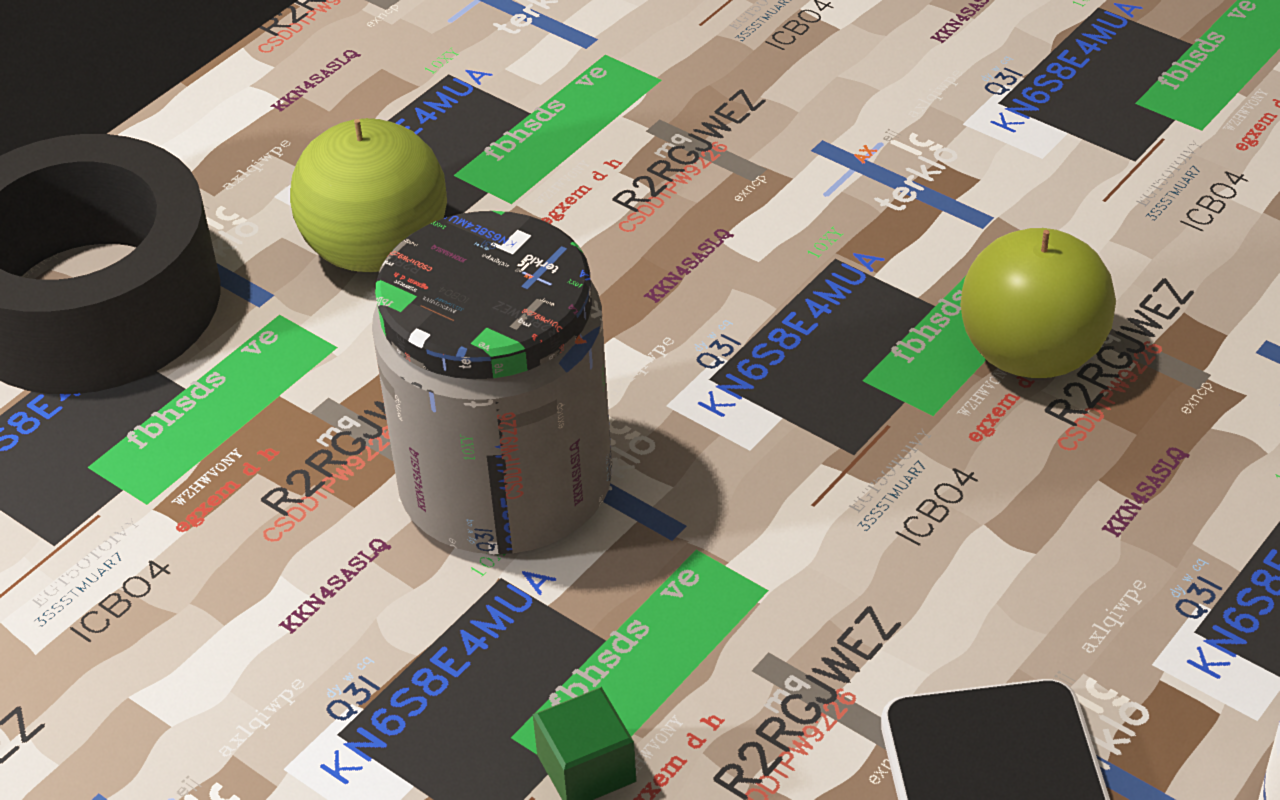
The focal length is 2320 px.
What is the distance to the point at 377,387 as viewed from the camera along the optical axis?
972 mm

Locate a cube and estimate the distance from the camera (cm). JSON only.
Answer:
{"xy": [585, 747], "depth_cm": 80.6}

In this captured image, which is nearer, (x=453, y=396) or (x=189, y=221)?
(x=453, y=396)

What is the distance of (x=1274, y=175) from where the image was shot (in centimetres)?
104.7

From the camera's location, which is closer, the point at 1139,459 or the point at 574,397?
the point at 574,397

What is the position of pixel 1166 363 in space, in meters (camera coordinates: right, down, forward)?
(0.220, -0.015, 0.966)

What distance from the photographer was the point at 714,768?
83.1 centimetres

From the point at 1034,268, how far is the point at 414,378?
0.846 ft

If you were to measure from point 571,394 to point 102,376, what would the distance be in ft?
0.76

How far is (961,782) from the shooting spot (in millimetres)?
813

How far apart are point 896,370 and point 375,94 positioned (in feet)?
1.00

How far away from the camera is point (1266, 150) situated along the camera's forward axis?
41.71 inches

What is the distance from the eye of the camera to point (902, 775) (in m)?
0.82

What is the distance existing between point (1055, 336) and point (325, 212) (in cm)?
31.0

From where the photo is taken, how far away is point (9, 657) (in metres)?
0.88

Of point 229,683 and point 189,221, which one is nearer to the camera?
point 229,683

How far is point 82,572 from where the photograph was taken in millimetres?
906

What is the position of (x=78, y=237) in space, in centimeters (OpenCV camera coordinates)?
(-25.2, -7.3, 103.8)
